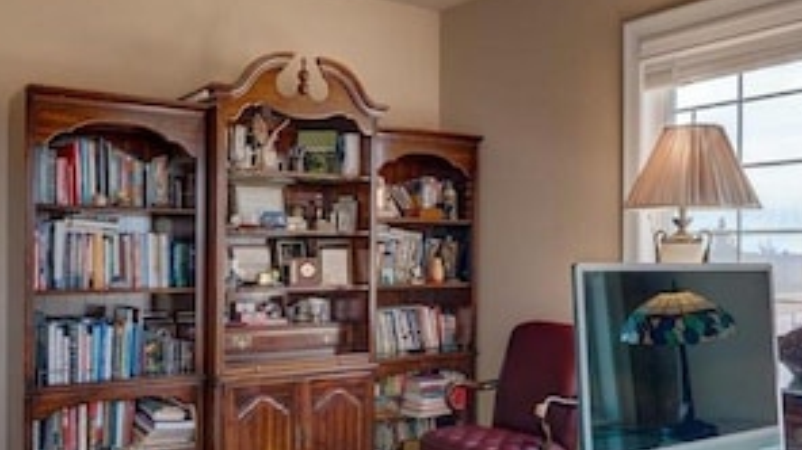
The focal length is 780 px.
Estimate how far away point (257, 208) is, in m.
3.768
